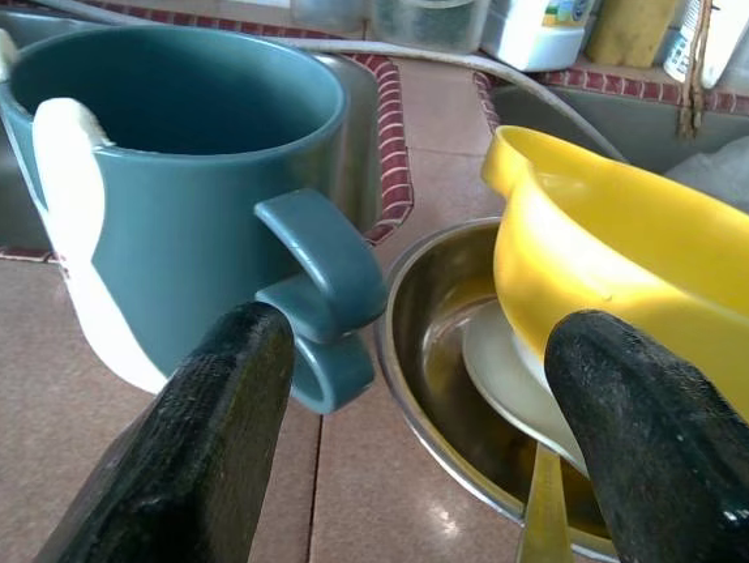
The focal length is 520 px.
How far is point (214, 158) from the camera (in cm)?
10.3
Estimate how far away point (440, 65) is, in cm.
45.2
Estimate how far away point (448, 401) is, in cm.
16.8
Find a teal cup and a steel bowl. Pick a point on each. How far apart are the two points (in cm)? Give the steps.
Teal cup: pixel (213, 220), depth ~ 10.9 cm
Steel bowl: pixel (441, 278), depth ~ 20.5 cm
Gap in the image plane ~ 5.9 cm
Depth gap = 20.5 - 10.9 = 9.6 cm
Distance = sqrt(gap in the image plane**2 + depth gap**2) = sqrt(5.9**2 + 9.6**2) = 11.3 cm
